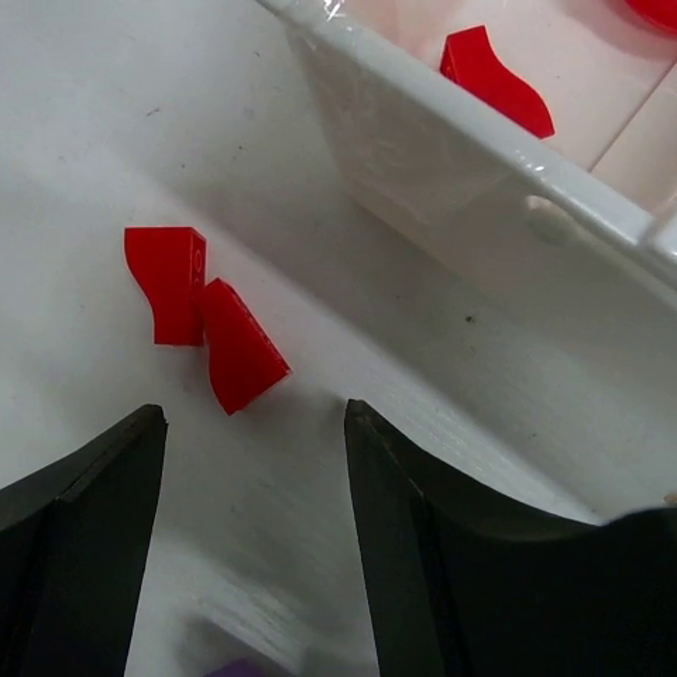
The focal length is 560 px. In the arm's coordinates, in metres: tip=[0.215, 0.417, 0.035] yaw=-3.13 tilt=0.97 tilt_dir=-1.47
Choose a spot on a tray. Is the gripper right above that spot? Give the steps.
Tray: pixel (440, 134)
Going straight down, the gripper lands at: (259, 413)
Error right in the picture: about 0.036 m
Error up in the picture: about 0.038 m
Picture right, in the arm's axes = (cos(yaw), sin(yaw)) = (cos(-3.13), sin(-3.13)) = (-1.000, -0.012)
Picture up, in the arm's axes = (-sin(yaw), cos(yaw)) = (0.012, -1.000)
Move = error right * picture right + error up * picture up = 0.036 * (-1.000, -0.012) + 0.038 * (0.012, -1.000) = (-0.036, -0.038) m
New position = tip + move = (0.215, 0.417) + (-0.036, -0.038) = (0.179, 0.379) m
Length of the move = sqrt((-0.036)^2 + (-0.038)^2) = 0.052 m
Lined up (within 0.02 m)? 0.052 >= 0.02, so no
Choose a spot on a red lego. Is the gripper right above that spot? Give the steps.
Red lego: pixel (495, 78)
Going straight down, the gripper lands at: (259, 413)
Error right in the picture: about 0.063 m
Error up in the picture: about 0.082 m
Picture right, in the arm's axes = (cos(yaw), sin(yaw)) = (cos(-3.13), sin(-3.13)) = (-1.000, -0.012)
Picture up, in the arm's axes = (-sin(yaw), cos(yaw)) = (0.012, -1.000)
Move = error right * picture right + error up * picture up = 0.063 * (-1.000, -0.012) + 0.082 * (0.012, -1.000) = (-0.062, -0.083) m
New position = tip + move = (0.215, 0.417) + (-0.062, -0.083) = (0.153, 0.334) m
Length of the move = sqrt((-0.062)^2 + (-0.083)^2) = 0.104 m
Lined up (within 0.02 m)? 0.104 >= 0.02, so no
